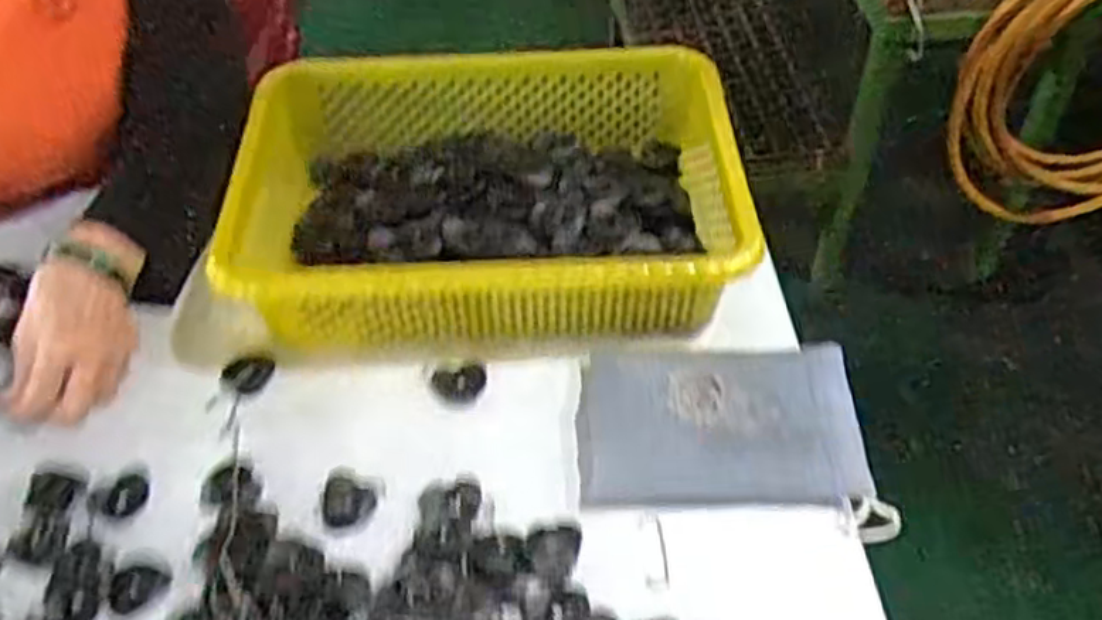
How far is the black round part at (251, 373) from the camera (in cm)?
65.6
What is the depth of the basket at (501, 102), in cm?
72.0
